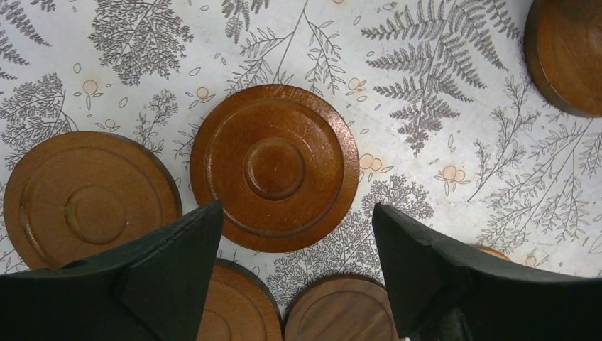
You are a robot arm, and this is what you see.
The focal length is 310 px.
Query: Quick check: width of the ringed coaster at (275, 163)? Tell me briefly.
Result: Maybe 10.8 cm.
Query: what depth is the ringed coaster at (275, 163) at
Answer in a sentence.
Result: The camera is 20.0 cm from the ringed coaster at (275, 163).
